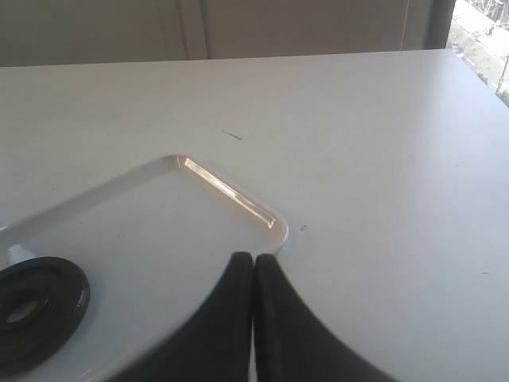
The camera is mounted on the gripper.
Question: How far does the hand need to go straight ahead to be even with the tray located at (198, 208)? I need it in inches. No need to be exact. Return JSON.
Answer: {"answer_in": 10}

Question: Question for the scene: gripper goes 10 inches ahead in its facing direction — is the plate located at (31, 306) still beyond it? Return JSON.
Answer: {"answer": false}

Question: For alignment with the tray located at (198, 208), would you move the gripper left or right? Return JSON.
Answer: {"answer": "left"}

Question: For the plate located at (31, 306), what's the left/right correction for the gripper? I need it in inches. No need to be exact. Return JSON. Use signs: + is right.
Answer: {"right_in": -7}

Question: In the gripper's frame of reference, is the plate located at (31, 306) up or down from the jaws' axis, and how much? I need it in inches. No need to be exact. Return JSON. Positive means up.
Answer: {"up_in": -5}

